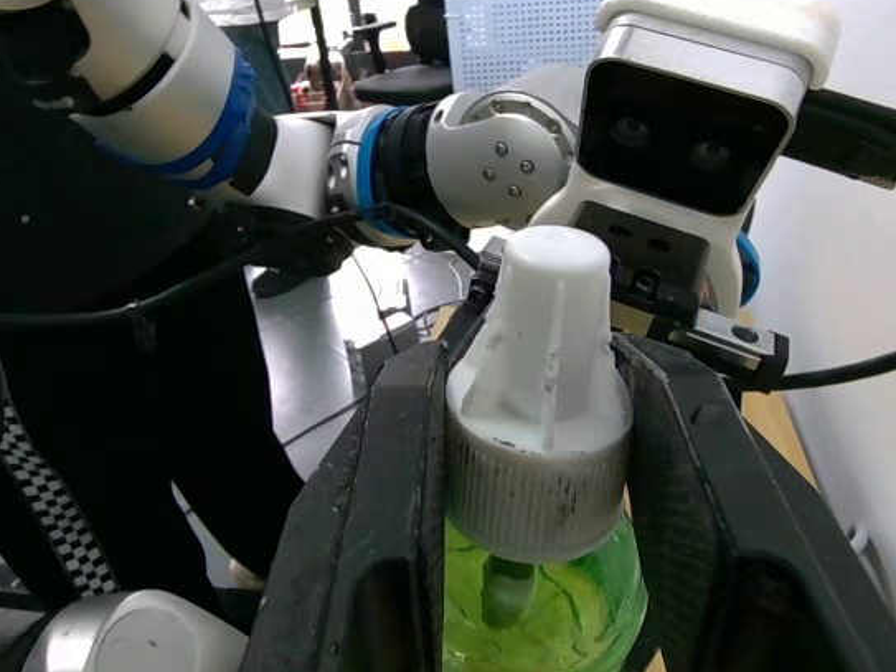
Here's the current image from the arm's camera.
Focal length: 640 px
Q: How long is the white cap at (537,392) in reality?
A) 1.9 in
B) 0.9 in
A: A
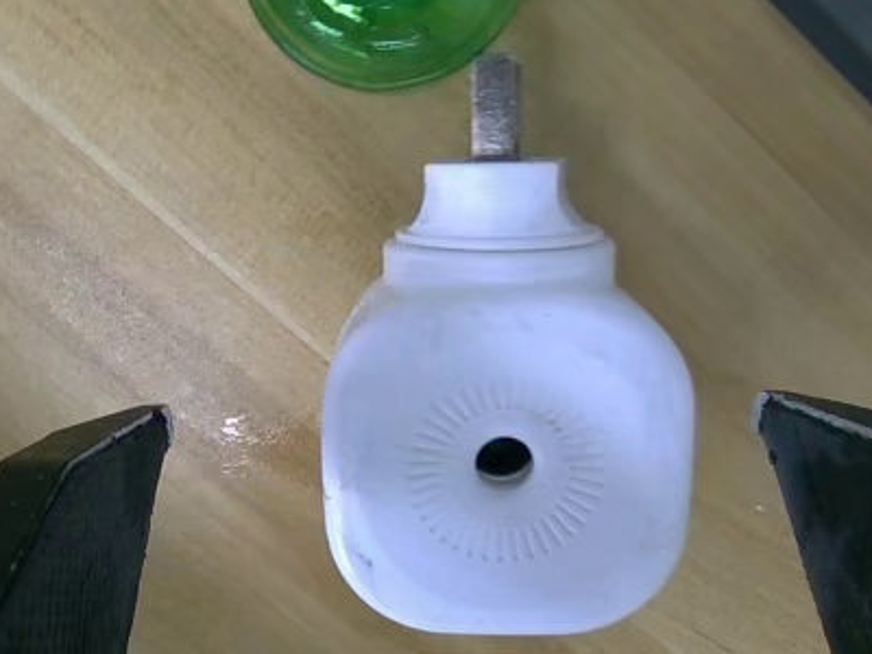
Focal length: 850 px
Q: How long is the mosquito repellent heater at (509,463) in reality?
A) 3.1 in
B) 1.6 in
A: A
